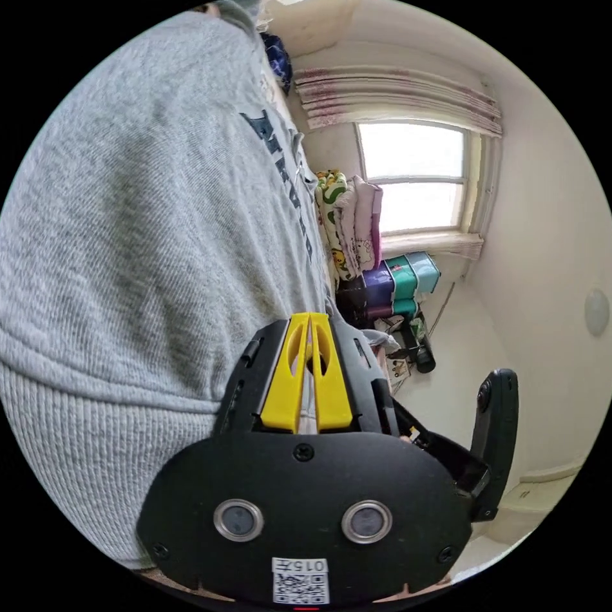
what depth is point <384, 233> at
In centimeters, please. 252.7
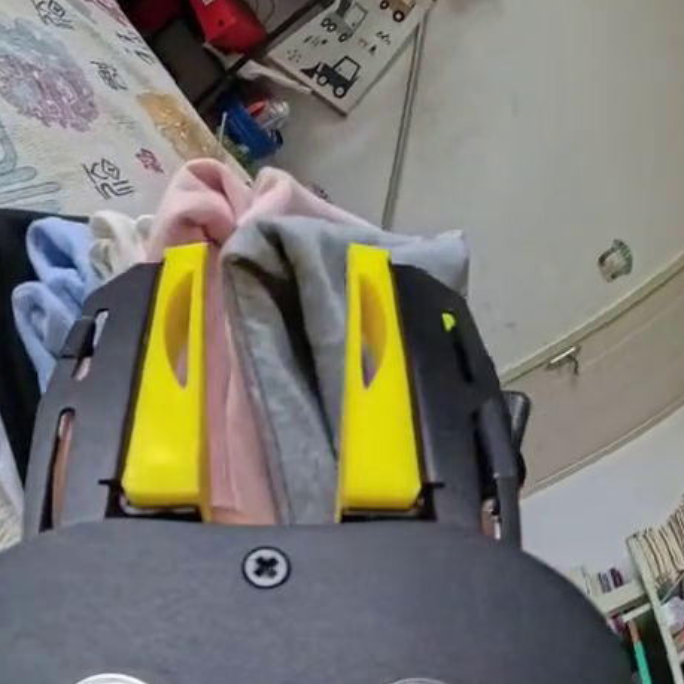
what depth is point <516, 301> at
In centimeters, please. 253.0
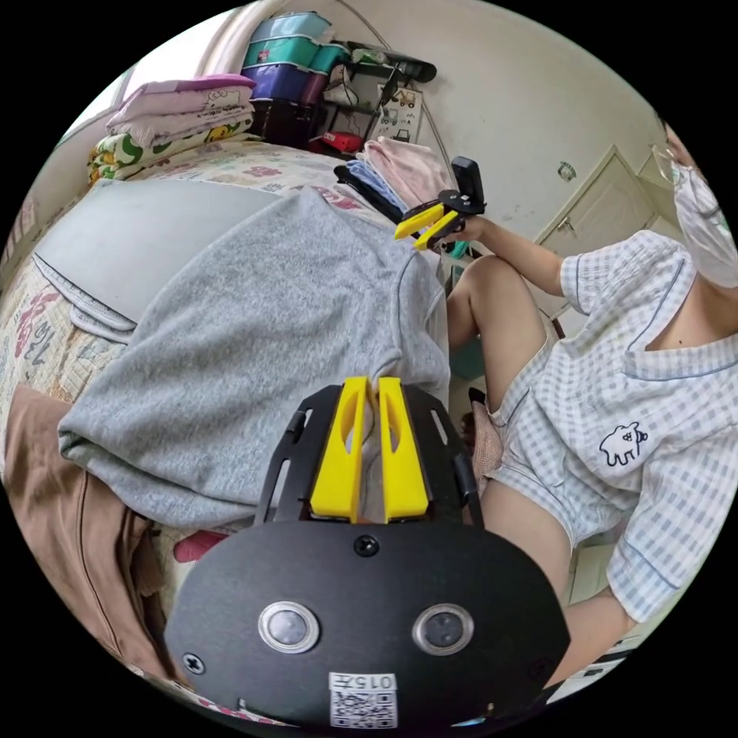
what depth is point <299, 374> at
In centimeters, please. 26.8
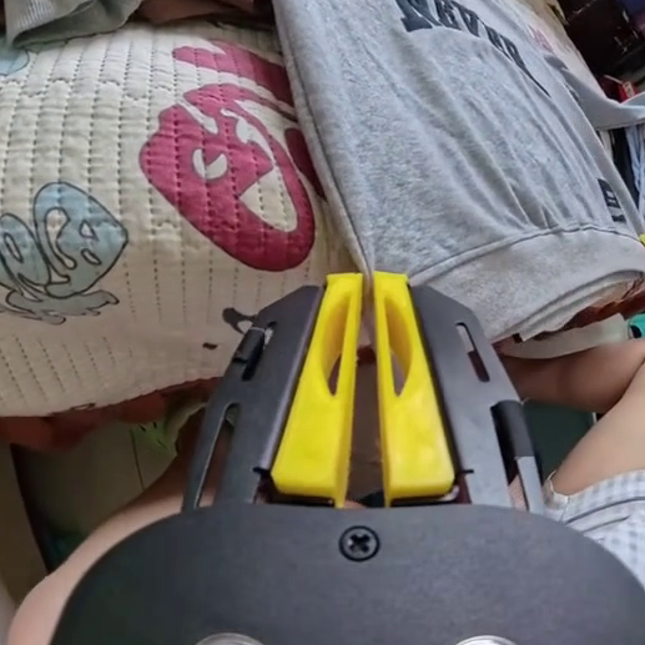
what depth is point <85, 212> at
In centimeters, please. 16.2
